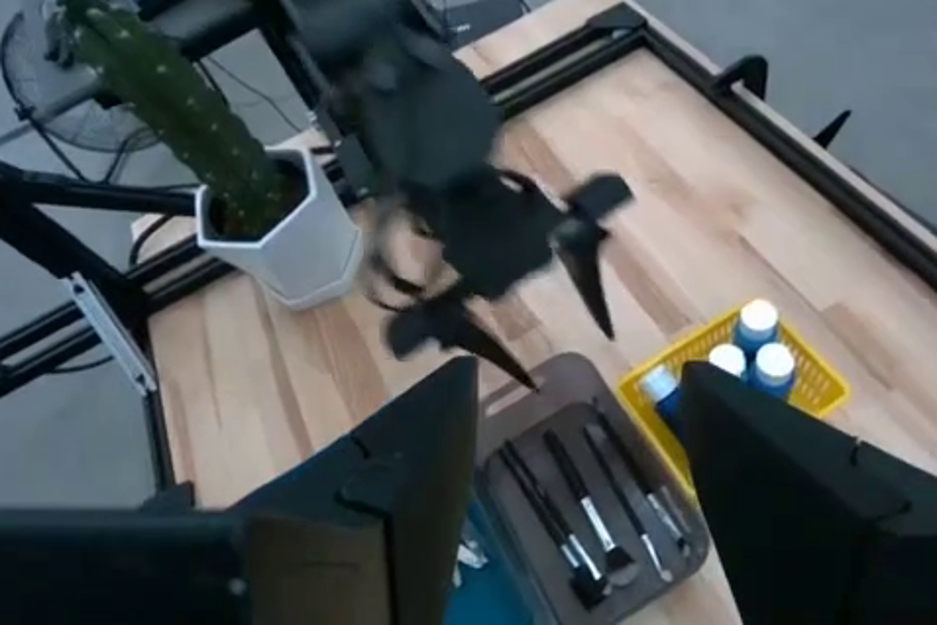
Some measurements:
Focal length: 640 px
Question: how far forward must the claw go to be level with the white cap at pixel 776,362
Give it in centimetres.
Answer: The white cap at pixel 776,362: 32.7 centimetres.

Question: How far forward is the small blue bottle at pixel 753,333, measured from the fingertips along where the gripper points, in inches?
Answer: Approx. 13.9 inches.

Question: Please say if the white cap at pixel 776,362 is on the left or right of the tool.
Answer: I'm going with right.

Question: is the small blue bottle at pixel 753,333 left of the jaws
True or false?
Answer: false

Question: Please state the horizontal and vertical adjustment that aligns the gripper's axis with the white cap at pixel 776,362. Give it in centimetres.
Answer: Aligning the claw with the white cap at pixel 776,362 in gripper coordinates takes 18.0 centimetres to the right and 17.3 centimetres down.

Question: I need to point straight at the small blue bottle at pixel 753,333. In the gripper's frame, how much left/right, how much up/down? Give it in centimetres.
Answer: Go 17.0 centimetres to the right and 16.1 centimetres down.

